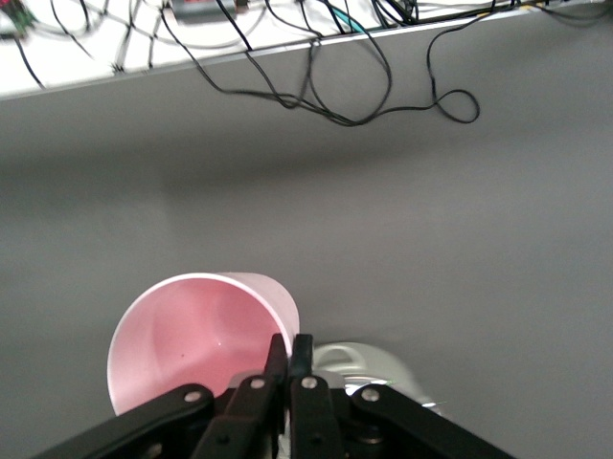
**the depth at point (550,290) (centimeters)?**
60.9 centimeters

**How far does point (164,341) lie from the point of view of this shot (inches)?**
7.0 inches

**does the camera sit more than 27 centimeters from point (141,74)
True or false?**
True

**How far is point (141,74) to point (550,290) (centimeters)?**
74.6 centimeters

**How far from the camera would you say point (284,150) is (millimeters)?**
585 millimeters

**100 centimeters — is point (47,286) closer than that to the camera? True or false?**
True

